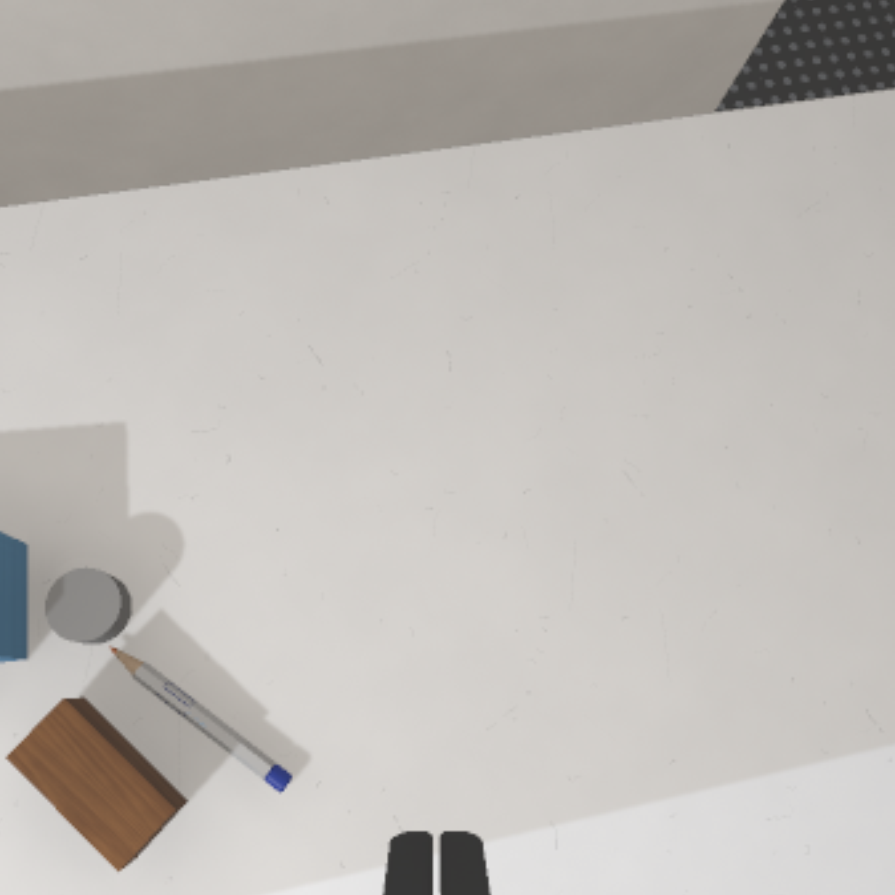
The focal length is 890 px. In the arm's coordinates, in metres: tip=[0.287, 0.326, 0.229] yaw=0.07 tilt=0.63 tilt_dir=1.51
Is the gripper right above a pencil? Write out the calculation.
Pencil: at (205, 721)
Spot straight below the gripper: (378, 745)
Error right in the image ≈ -0.072 m
Error up in the image ≈ 0.011 m
Image right, in the arm's axes = (cos(yaw), sin(yaw)) = (cos(0.07), sin(0.07)) = (0.998, 0.070)
Image up, in the arm's axes = (-sin(yaw), cos(yaw)) = (-0.070, 0.998)
Move = error right × image right + error up × image up = -0.072 × (0.998, 0.070) + 0.011 × (-0.070, 0.998) = (-0.073, 0.006) m
New position = tip + move = (0.287, 0.326) + (-0.073, 0.006) = (0.214, 0.332) m
Length of the move = √((-0.073)² + 0.006²) = 0.073 m
Lined up (within 0.02 m)? 0.073 ≥ 0.02, so no
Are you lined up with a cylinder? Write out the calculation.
Cylinder: at (88, 606)
Spot straight below the gripper: (378, 745)
Error right in the image ≈ -0.121 m
Error up in the image ≈ 0.058 m
Image right, in the arm's axes = (cos(yaw), sin(yaw)) = (cos(0.07), sin(0.07)) = (0.998, 0.070)
Image up, in the arm's axes = (-sin(yaw), cos(yaw)) = (-0.070, 0.998)
Move = error right × image right + error up × image up = -0.121 × (0.998, 0.070) + 0.058 × (-0.070, 0.998) = (-0.125, 0.049) m
New position = tip + move = (0.287, 0.326) + (-0.125, 0.049) = (0.162, 0.375) m
Length of the move = √((-0.125)² + 0.049²) = 0.134 m
Lined up (within 0.02 m)? 0.134 ≥ 0.02, so no
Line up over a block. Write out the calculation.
Block: at (96, 779)
Spot straight below the gripper: (378, 745)
Error right in the image ≈ -0.110 m
Error up in the image ≈ -0.009 m
Image right, in the arm's axes = (cos(yaw), sin(yaw)) = (cos(0.07), sin(0.07)) = (0.998, 0.070)
Image up, in the arm's axes = (-sin(yaw), cos(yaw)) = (-0.070, 0.998)
Move = error right × image right + error up × image up = -0.110 × (0.998, 0.070) + (-0.009) × (-0.070, 0.998) = (-0.109, -0.017) m
New position = tip + move = (0.287, 0.326) + (-0.109, -0.017) = (0.178, 0.309) m
Length of the move = √((-0.109)² + (-0.017)²) = 0.110 m
Already lined up (within 0.02 m)? 0.110 ≥ 0.02, so no
